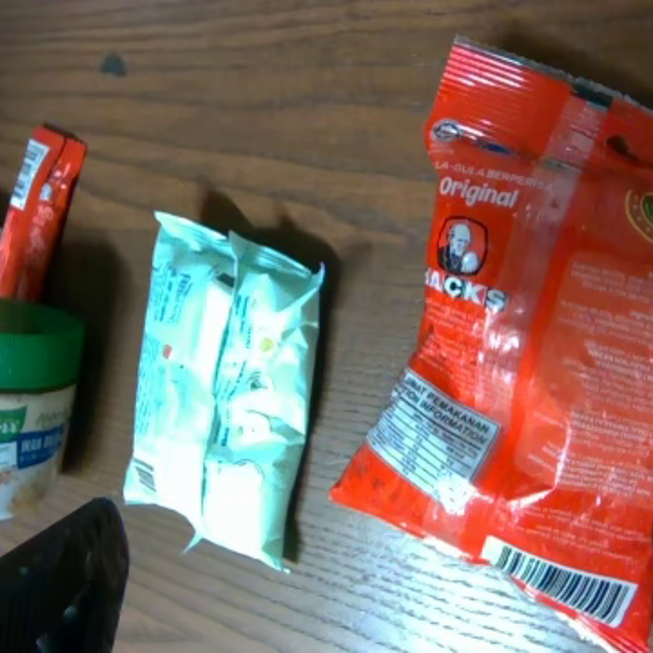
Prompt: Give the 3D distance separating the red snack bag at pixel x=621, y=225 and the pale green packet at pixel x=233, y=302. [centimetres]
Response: 13.1

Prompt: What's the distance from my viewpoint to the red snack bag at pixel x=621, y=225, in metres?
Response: 0.154

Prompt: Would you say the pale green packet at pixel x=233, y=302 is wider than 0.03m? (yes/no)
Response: yes

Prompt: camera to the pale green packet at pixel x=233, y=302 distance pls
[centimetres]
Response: 21.3

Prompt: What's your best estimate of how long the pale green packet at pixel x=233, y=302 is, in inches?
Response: 4.6

